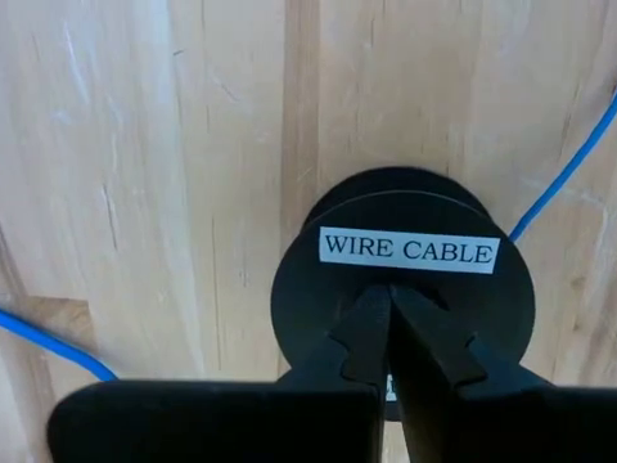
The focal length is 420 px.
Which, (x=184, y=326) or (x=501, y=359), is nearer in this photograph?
(x=501, y=359)

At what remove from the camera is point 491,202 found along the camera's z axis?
12.6cm

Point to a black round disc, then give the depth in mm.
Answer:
(309, 296), 109 mm

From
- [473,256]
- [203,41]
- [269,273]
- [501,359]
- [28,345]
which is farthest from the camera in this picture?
[28,345]

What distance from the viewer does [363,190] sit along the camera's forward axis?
11.1cm

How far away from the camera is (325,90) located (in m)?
0.123

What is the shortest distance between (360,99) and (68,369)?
6.10 inches

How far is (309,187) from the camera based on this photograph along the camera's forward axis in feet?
0.436

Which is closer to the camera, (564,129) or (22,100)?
(564,129)

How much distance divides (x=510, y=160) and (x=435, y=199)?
1.56 inches

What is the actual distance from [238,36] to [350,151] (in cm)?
4.6

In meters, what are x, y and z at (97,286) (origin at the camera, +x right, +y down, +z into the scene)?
(-0.077, 0.020, 0.157)

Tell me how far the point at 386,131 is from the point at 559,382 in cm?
10.9

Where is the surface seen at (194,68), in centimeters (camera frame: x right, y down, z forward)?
(-3.4, -4.9, 12.7)

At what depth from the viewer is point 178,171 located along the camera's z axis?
13.8cm

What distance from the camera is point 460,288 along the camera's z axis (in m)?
0.102

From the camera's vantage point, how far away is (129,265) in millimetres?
152

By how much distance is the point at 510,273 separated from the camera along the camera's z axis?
100 mm
